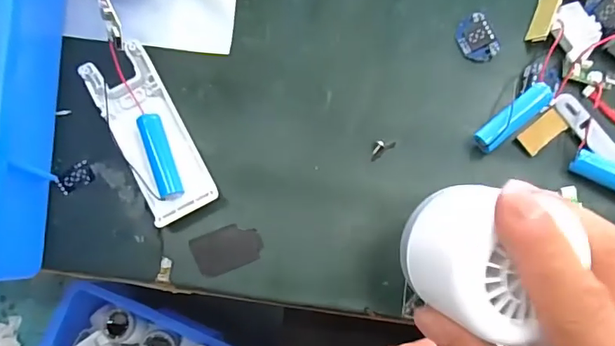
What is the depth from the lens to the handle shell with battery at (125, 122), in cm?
27.5
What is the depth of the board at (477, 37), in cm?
29.2
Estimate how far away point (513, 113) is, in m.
0.273
